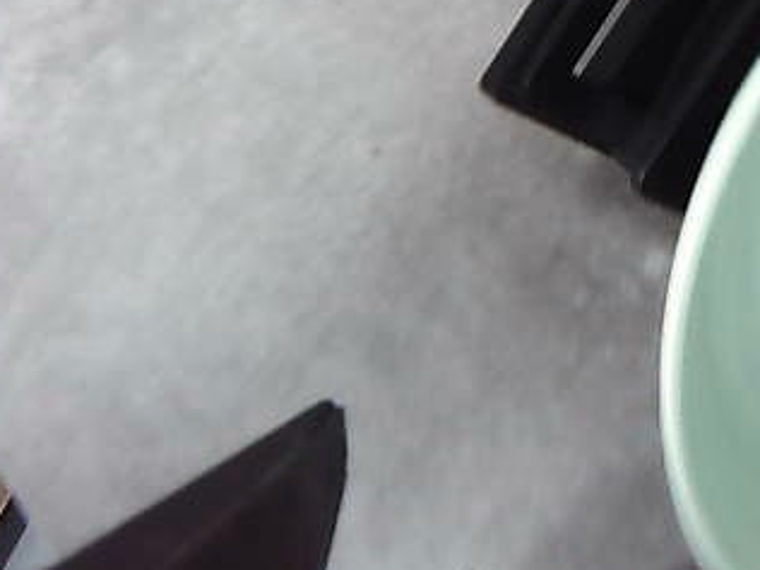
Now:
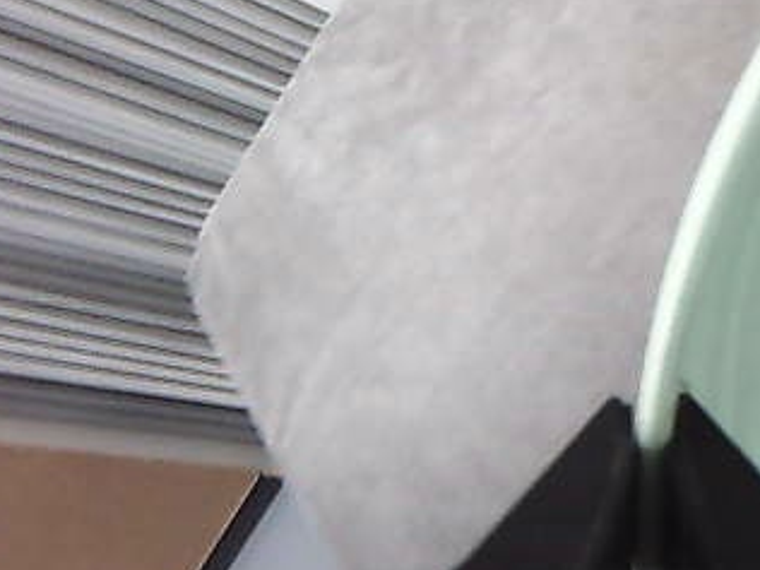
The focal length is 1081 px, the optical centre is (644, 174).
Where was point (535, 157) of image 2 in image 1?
[231, 74]
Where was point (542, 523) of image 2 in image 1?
on the gripper
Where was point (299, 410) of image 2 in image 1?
out of view
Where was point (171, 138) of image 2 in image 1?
out of view
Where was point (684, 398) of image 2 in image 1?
on the gripper
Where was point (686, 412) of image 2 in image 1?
on the gripper
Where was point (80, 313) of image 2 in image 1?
out of view
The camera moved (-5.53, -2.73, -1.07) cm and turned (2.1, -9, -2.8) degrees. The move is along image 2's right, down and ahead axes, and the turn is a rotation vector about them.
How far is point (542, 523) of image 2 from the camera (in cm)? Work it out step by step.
Same point in image 1: it moves with the camera, so can't triangulate
Depth by eye: about 9.2 cm
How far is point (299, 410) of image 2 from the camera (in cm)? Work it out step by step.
Same point in image 1: out of view, so can't triangulate
Depth by eye: about 61.7 cm
